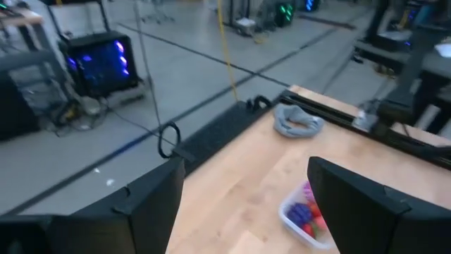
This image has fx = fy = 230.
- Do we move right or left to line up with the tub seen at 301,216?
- Right.
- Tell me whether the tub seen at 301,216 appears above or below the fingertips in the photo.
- Below.
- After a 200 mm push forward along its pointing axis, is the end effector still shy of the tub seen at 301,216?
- Yes.
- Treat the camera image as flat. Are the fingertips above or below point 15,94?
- Below.
